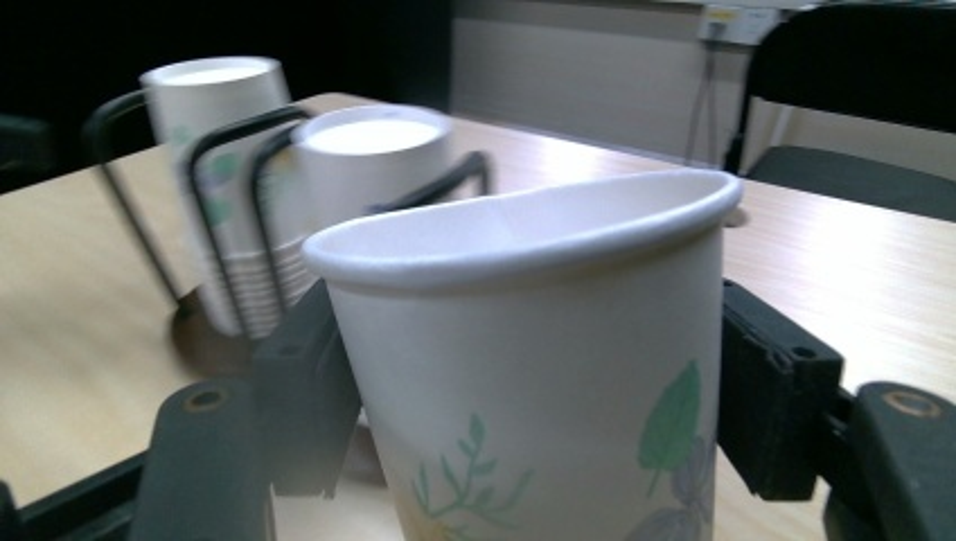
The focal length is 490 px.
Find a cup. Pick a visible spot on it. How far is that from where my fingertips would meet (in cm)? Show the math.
Where the fingertips would meet: at (515, 298), depth ≈ 11.2 cm
Cup: at (526, 303), depth ≈ 5.2 cm
Ahead = object depth - fingertip depth = 5.2 - 11.2 = -6.0 cm
Right of the fingertips ≈ -0.4 cm
Down from the fingertips ≈ -0.3 cm
Total distance = √(ahead² + right² + down²) = √((-6.0)² + (-0.4)² + (-0.3)²) = 6.0 cm
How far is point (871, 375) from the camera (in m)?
0.256
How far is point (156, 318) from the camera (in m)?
0.299
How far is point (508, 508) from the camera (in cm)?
6.3
